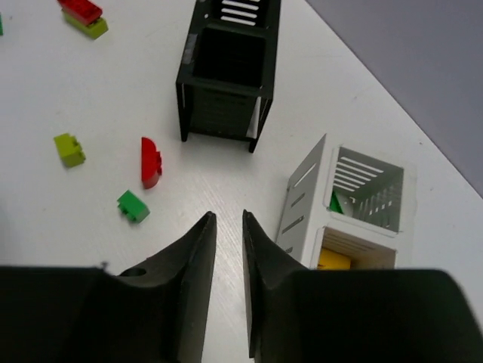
Seen from the camera, the offset of the small green plastic brick seen at column 133, row 208 from the red-on-lime brick seen at column 83, row 10 is 109 mm right, 292 mm down and 86 mm back.
Vertical direction in the photo, the small green plastic brick seen at column 133, row 208 to the green-on-yellow lego seen at column 69, row 149: up.
With the camera unmoved, the horizontal direction the green-on-yellow lego seen at column 69, row 149 must move in to be centred is right.
